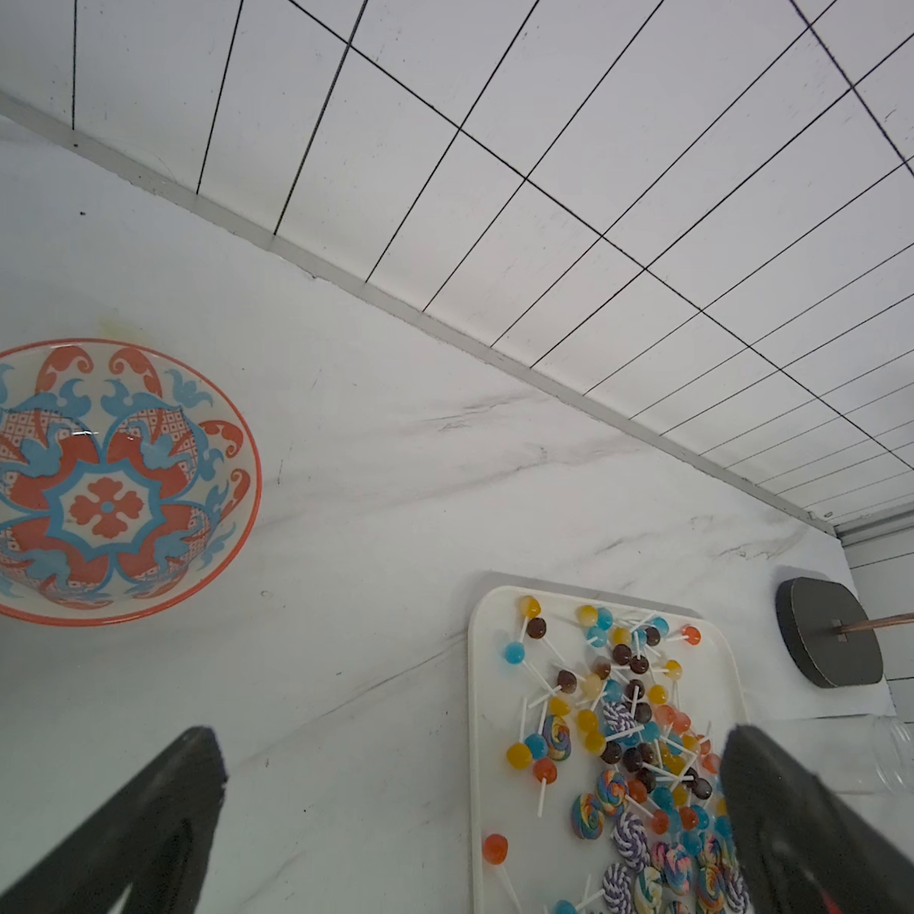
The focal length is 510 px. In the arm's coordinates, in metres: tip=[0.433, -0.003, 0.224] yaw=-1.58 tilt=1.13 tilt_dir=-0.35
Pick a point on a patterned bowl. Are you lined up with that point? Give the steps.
Patterned bowl: pixel (82, 474)
Where the gripper would land if lowered straight down: (208, 779)
Gap right in the image ≈ -0.087 m
Gap up in the image ≈ 0.114 m
Image right, in the arm's axes = (cos(yaw), sin(yaw)) = (cos(-1.58), sin(-1.58)) = (-0.009, -1.000)
Image up, in the arm's axes = (-sin(yaw), cos(yaw)) = (1.000, -0.009)
Move = gap right × image right + gap up × image up = -0.087 × (-0.009, -1.000) + 0.114 × (1.000, -0.009) = (0.115, 0.086) m
New position = tip + move = (0.433, -0.003) + (0.115, 0.086) = (0.548, 0.083) m
Distance to move = √(0.115² + 0.086²) = 0.144 m
Lined up (within 0.02 m)? 0.144 ≥ 0.02, so no
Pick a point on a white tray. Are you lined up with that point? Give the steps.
White tray: pixel (550, 858)
Where the gripper would land if lowered straight down: (208, 779)
Gap right in the image ≈ 0.206 m
Gap up in the image ≈ -0.037 m
Image right, in the arm's axes = (cos(yaw), sin(yaw)) = (cos(-1.58), sin(-1.58)) = (-0.009, -1.000)
Image up, in the arm's axes = (-sin(yaw), cos(yaw)) = (1.000, -0.009)
Move = gap right × image right + gap up × image up = 0.206 × (-0.009, -1.000) + (-0.037) × (1.000, -0.009) = (-0.039, -0.206) m
New position = tip + move = (0.433, -0.003) + (-0.039, -0.206) = (0.394, -0.209) m
Distance to move = √((-0.039)² + (-0.206)²) = 0.210 m
Lined up (within 0.02 m)? 0.210 ≥ 0.02, so no
